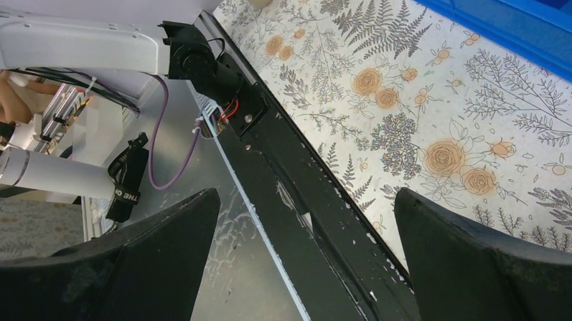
| lateral correction for the blue tray at <535, 24> | Right |
| TCP advance needed to reach the blue tray at <535, 24> | 6.2 inches |
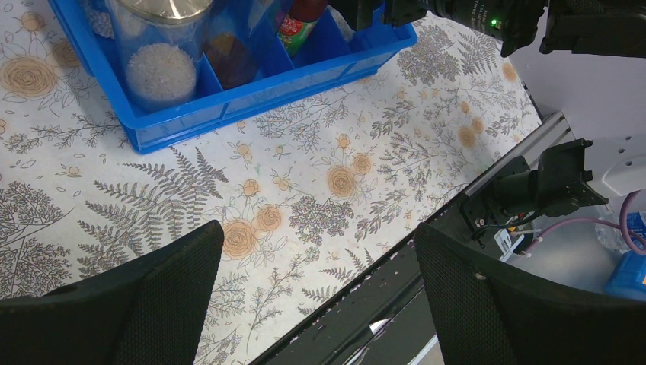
| lateral correction for the shaker at <158, 26> | Left |
| TCP advance needed to reach the shaker at <158, 26> | 5.1 inches |
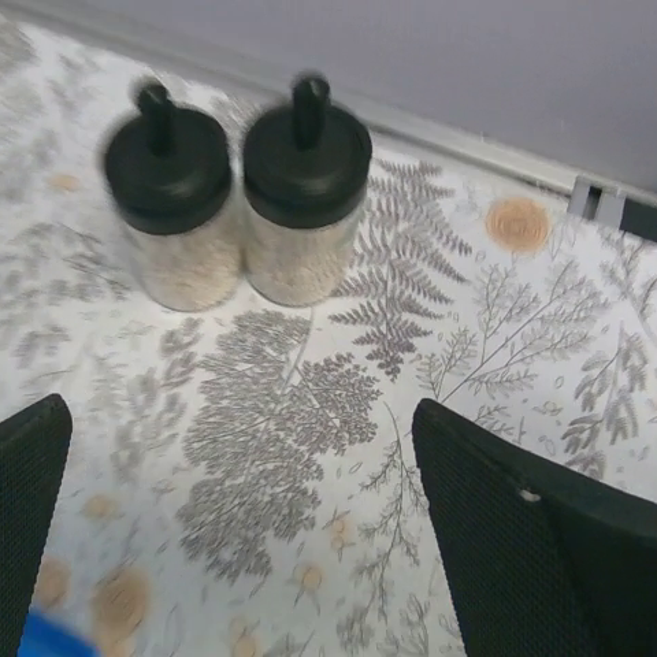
| lateral correction for the bottle at <307, 151> | Right |
| TCP advance needed to reach the bottle at <307, 151> | 6.0 inches |
